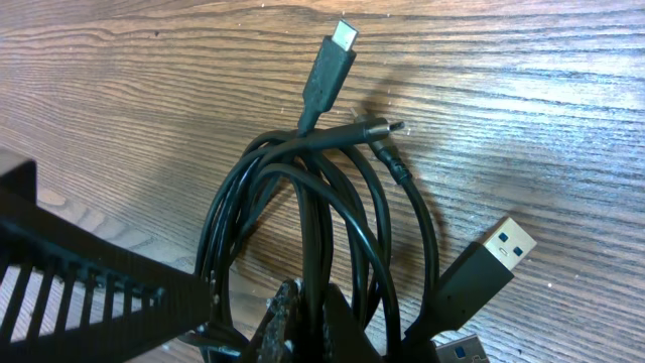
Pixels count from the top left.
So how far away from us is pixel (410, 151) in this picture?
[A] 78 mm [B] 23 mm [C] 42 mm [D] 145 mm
[D]
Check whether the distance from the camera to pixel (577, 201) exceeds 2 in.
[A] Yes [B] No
[A]
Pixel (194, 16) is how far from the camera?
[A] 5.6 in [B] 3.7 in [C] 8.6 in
[C]
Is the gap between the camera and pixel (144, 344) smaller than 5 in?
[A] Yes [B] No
[A]
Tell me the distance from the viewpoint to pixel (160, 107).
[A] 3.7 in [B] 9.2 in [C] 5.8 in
[B]
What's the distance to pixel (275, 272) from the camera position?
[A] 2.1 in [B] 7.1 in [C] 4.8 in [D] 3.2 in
[B]
